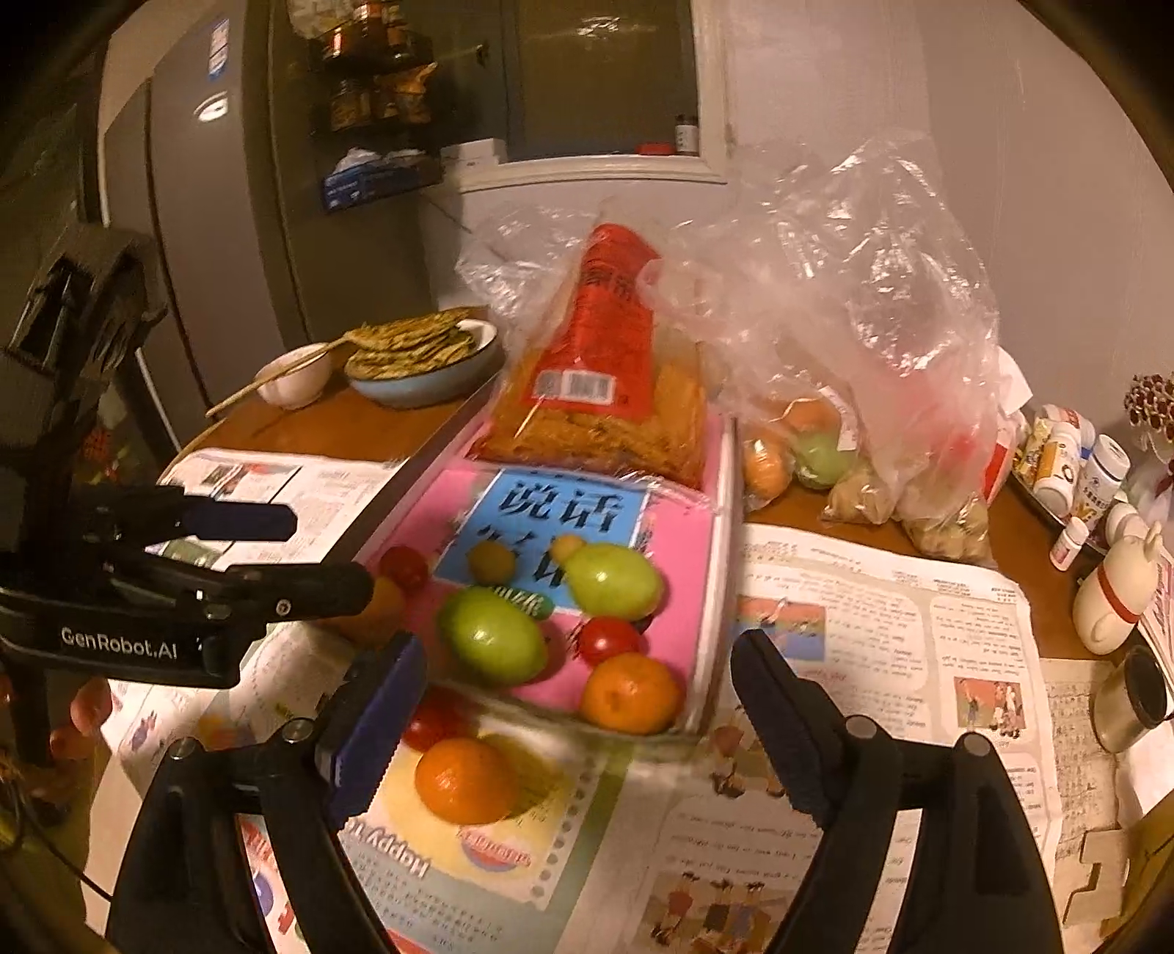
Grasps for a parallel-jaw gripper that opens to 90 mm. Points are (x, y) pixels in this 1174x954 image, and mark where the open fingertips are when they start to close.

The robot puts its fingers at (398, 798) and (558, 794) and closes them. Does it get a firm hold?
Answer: Yes

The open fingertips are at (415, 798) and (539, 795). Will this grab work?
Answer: Yes

